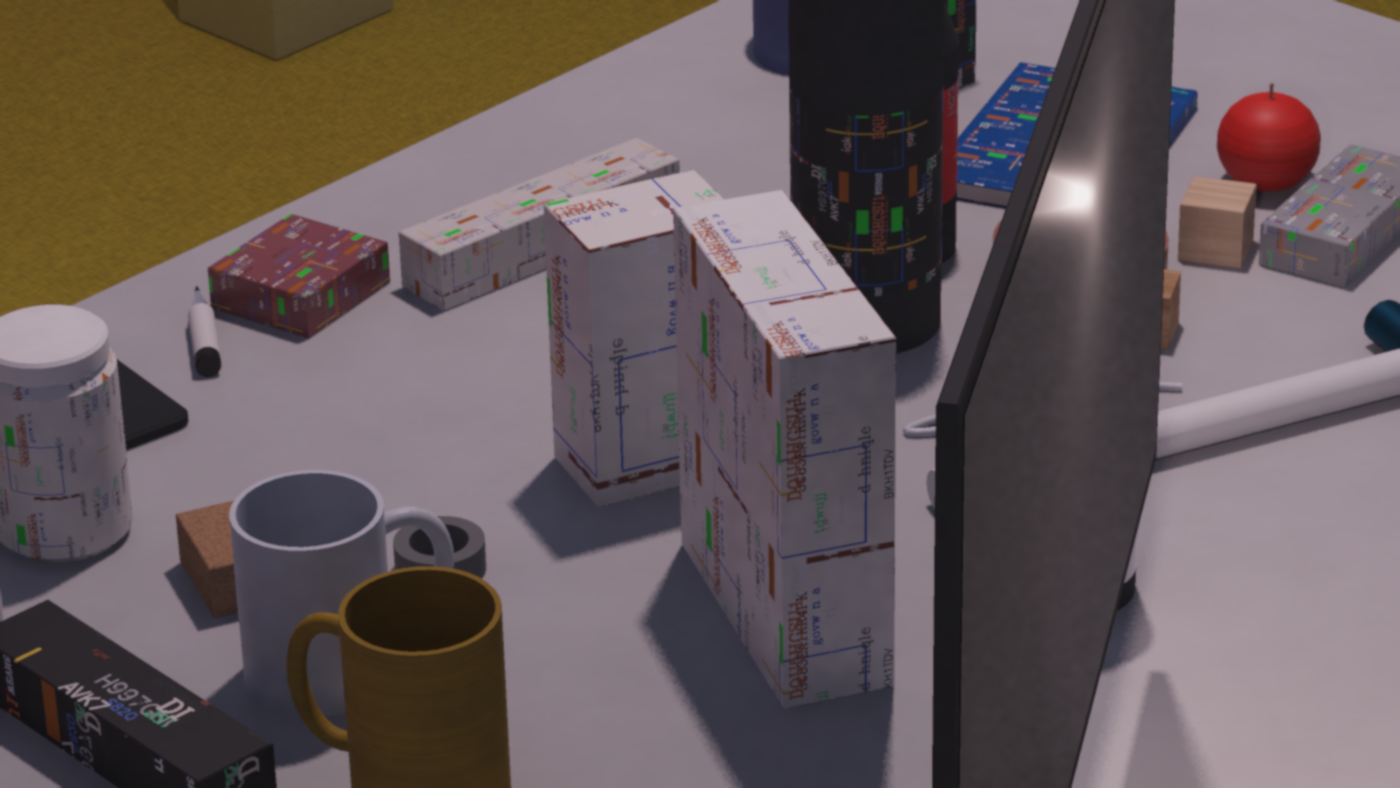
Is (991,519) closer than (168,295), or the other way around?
(991,519)

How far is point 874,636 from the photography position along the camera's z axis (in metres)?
2.077

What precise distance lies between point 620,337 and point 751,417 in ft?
0.596

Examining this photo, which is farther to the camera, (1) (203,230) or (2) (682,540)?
(1) (203,230)

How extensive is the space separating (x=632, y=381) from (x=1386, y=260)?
0.522m

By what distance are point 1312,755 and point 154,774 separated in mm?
567

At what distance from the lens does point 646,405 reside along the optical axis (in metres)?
2.236

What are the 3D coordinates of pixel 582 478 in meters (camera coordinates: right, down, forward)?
(-0.064, 0.046, 2.266)

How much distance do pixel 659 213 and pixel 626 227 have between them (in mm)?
23

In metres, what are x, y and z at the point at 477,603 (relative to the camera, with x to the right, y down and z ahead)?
(-0.107, 0.101, 1.986)

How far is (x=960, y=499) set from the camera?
1.406 meters

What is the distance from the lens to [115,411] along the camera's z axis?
2.194 m

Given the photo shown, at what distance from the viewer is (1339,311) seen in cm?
242.9

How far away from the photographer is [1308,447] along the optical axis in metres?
2.294

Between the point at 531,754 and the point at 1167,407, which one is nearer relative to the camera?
the point at 531,754

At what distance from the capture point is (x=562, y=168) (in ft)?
8.284

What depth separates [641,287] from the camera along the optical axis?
2199 millimetres
